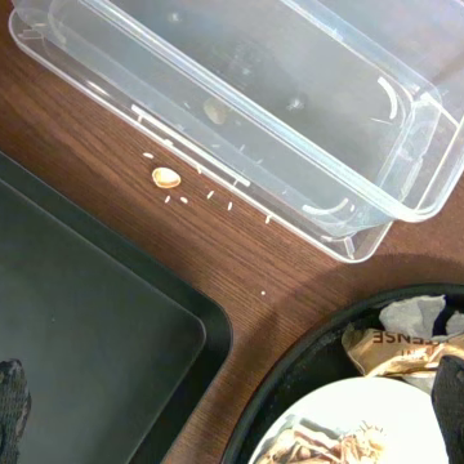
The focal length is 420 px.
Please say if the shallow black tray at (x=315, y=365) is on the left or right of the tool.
From what I can see, right.
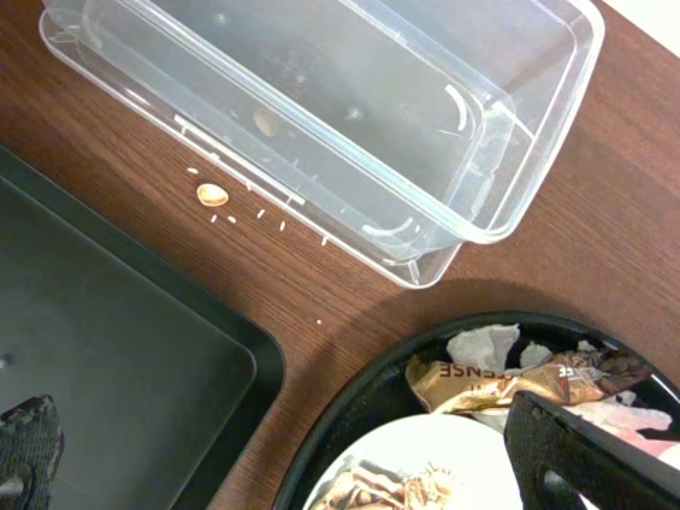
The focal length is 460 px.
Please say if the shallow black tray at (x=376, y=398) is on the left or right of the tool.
From what I can see, right.
